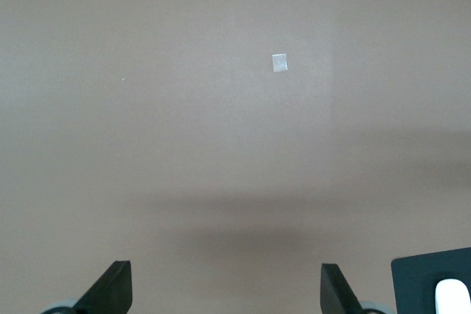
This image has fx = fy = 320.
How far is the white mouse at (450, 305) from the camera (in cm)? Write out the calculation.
Real size ≈ 6.0 cm
Edge pixels: (435, 306), (470, 304)
Size in the image = √((470 − 435)² + (306 − 304)²) = 35 px
Distance = focal length × real size / size in the image = 320 × 6.0 / 35 = 54.9 cm
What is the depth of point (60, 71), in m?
0.568
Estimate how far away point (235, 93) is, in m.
0.564
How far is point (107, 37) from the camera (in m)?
0.561
